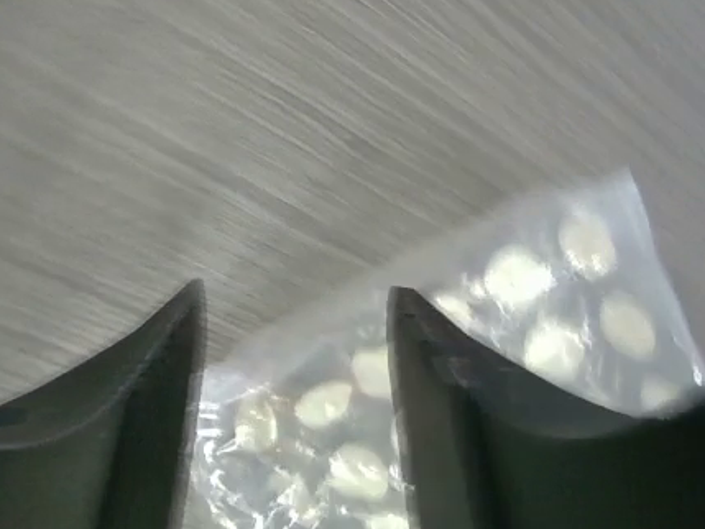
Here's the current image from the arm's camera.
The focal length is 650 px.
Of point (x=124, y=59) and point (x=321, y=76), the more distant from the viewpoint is point (x=321, y=76).
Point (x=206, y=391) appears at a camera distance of 28.2 cm.
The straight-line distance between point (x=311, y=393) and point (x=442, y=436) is 21.7 cm.
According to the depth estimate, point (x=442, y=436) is 9.6 cm from the camera.
